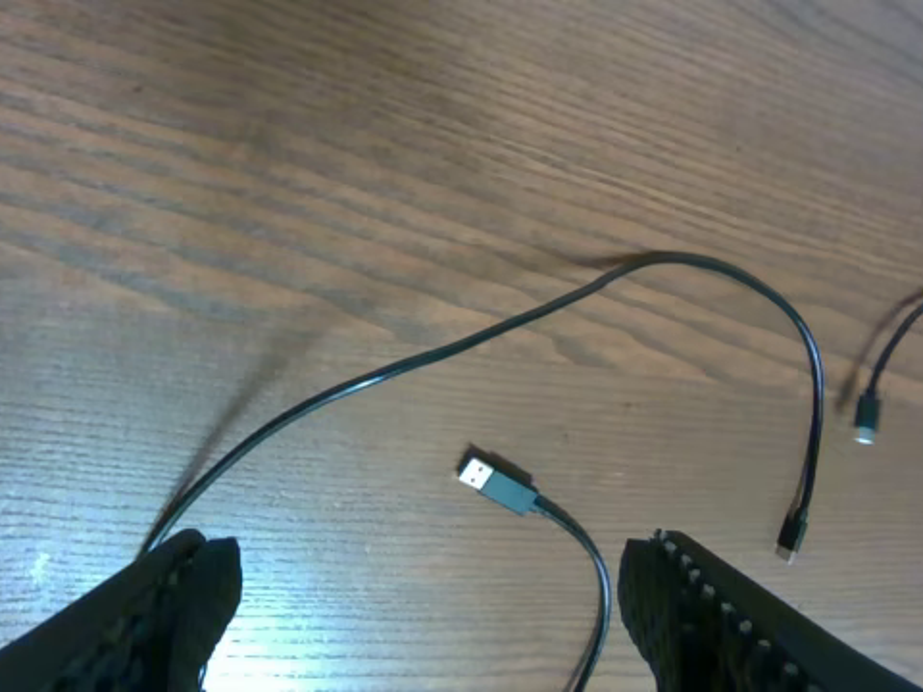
How far to the left or right of where the gripper is pointing is the small plug at 866,404?
=> right 26.7 centimetres
Please report the distance between the lens and the small plug at 866,404.
=> 38.1 centimetres
